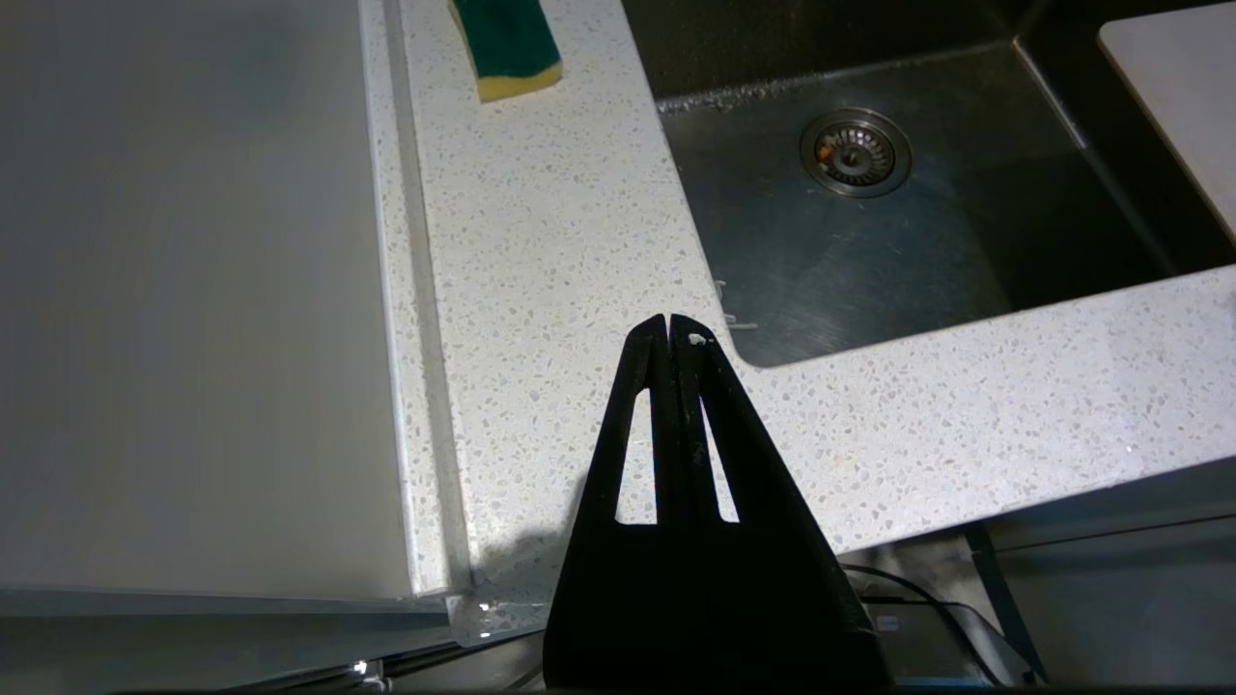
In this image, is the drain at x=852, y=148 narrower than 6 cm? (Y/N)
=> N.
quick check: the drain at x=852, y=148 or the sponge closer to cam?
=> sponge
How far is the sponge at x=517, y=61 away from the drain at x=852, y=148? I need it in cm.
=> 41.1
